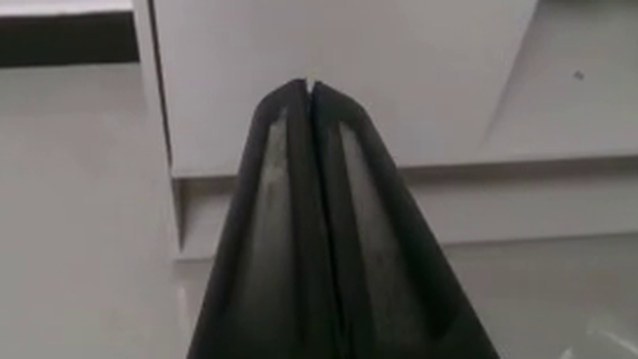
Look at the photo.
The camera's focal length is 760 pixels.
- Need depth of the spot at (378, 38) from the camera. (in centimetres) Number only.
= 43.3
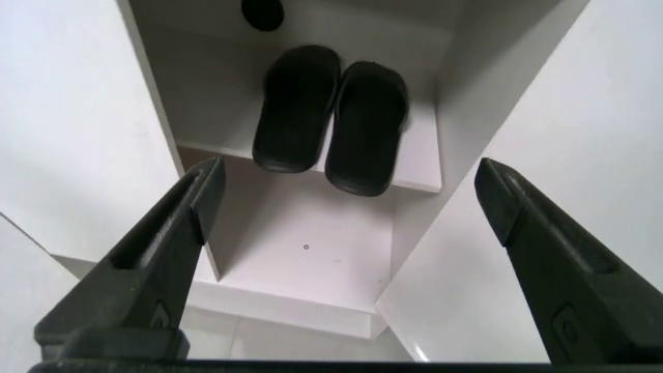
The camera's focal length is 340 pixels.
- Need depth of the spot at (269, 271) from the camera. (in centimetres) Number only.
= 46.3
